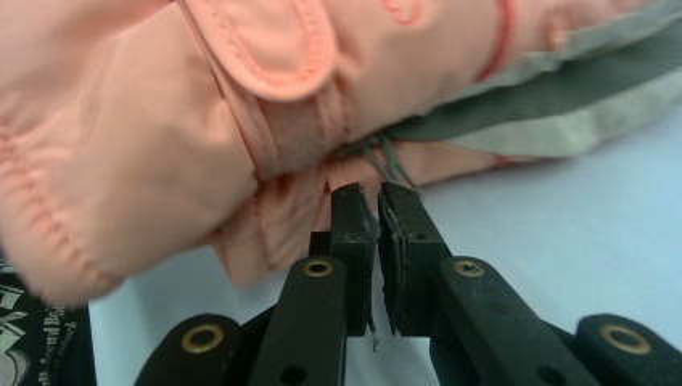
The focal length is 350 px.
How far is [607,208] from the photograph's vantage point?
0.13m

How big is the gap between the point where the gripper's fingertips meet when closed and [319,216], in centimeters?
1.7

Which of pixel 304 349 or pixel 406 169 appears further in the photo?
pixel 406 169

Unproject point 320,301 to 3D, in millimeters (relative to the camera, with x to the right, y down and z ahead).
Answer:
(-3, 19, 61)

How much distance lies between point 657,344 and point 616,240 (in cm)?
8.8

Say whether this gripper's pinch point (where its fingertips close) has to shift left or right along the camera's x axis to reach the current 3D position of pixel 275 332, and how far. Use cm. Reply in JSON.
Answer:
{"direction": "left", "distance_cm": 1.9}

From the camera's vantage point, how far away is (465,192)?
0.435ft

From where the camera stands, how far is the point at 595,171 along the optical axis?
12.6 cm

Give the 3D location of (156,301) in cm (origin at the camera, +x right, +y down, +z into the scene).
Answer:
(-7.1, 4.2, 13.4)

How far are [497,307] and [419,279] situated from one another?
0.066 ft

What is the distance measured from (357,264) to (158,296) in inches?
3.85

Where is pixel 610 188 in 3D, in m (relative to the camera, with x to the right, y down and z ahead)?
(0.104, -0.001, 0.134)

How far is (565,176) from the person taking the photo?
127 millimetres

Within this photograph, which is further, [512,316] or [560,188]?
[560,188]

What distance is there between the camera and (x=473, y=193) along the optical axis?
5.17 inches

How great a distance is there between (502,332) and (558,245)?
9.2 centimetres

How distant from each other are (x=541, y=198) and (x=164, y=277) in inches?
5.98

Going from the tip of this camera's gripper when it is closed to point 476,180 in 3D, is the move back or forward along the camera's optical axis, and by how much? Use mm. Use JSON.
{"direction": "forward", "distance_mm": 23}

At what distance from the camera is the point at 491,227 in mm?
133

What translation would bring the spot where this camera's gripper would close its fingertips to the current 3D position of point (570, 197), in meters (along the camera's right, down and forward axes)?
(0.080, -0.005, 0.022)

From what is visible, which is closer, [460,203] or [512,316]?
[512,316]

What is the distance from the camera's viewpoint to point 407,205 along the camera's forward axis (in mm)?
91

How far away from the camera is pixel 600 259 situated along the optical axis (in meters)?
0.12

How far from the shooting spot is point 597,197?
133mm
